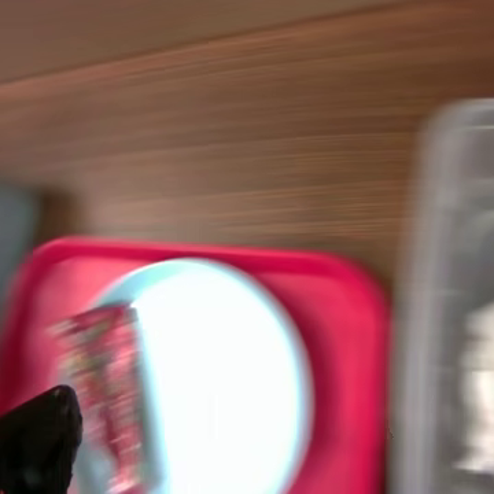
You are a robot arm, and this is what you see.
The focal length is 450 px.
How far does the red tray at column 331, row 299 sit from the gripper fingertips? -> About 198 millimeters.
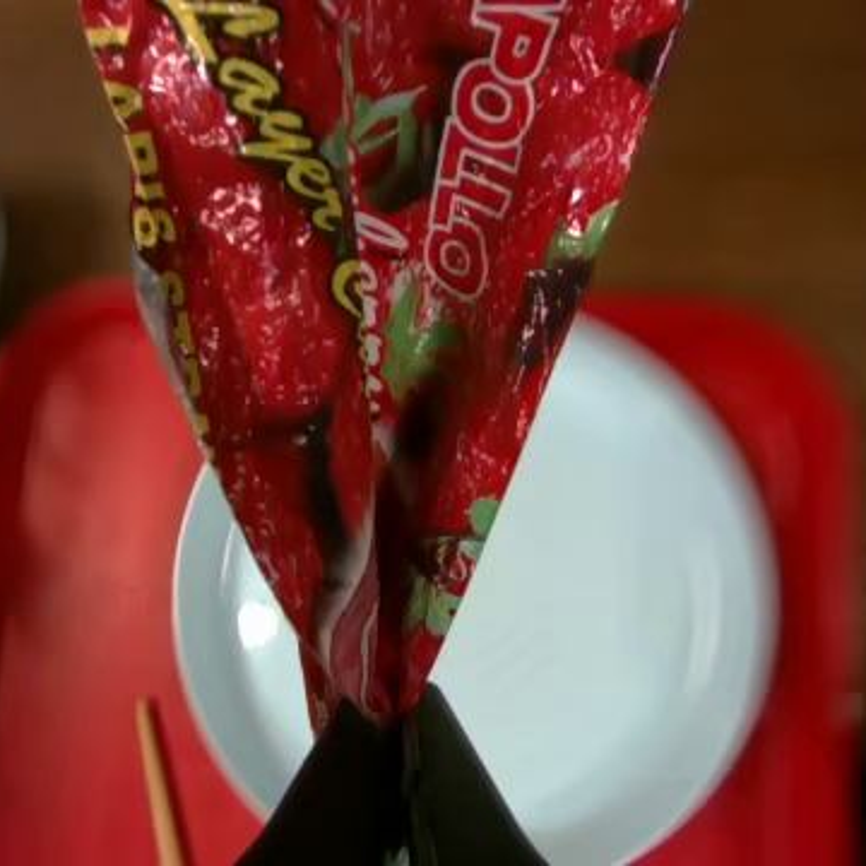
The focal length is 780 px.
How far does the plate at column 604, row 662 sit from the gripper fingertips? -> About 170 millimeters.
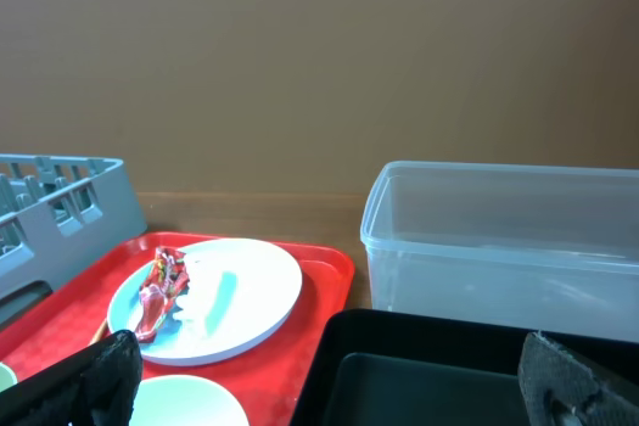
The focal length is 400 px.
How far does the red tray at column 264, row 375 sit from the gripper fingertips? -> About 249 millimeters.
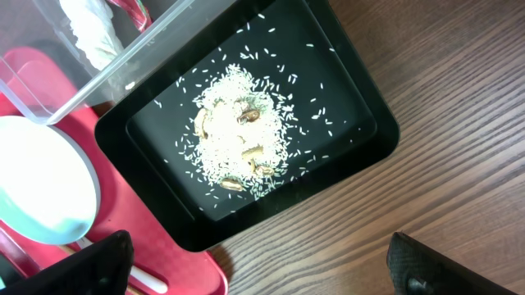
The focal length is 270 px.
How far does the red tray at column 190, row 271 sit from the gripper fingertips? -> About 324 millimeters.
